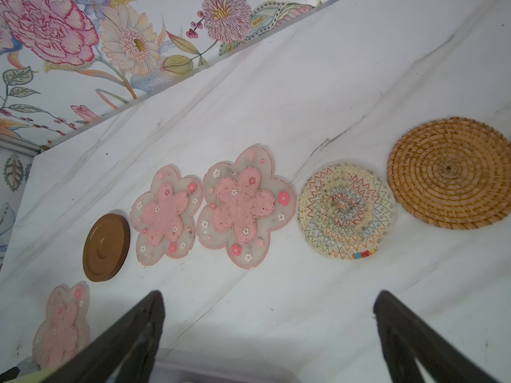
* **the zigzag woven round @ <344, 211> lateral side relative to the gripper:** Right
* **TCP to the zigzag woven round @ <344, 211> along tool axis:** 138 millimetres
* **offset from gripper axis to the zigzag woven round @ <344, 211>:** Right by 90 millimetres / down by 49 millimetres
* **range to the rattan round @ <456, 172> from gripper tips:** 225 millimetres
